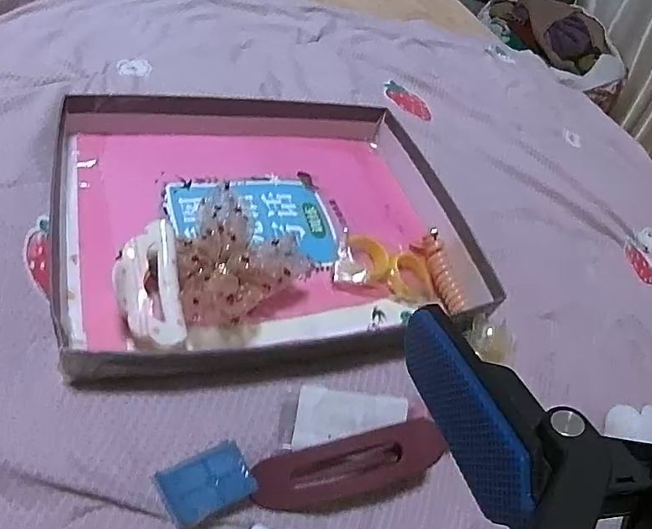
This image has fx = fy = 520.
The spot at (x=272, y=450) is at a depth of 10.9 inches.
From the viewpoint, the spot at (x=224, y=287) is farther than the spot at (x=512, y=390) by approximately 8.4 inches.
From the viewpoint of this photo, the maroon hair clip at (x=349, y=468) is 10.4 inches away.
